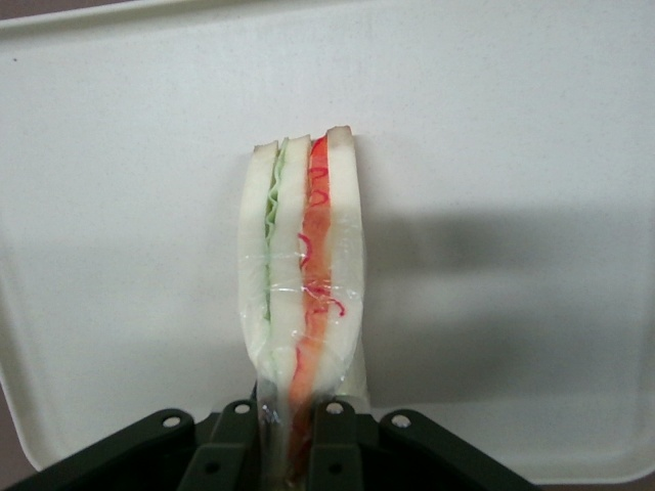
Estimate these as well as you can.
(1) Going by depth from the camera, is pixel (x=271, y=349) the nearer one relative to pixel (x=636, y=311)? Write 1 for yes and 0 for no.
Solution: 1
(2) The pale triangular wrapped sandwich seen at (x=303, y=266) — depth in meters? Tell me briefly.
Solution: It's about 0.138 m away.
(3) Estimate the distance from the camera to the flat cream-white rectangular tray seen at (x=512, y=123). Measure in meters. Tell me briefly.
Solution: That's 0.188 m.
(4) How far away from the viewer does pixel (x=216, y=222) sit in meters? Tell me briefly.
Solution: It's 0.213 m away.
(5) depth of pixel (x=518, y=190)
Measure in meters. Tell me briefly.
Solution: Roughly 0.195 m.
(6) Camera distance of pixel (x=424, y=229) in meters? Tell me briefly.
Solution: Looks like 0.204 m.
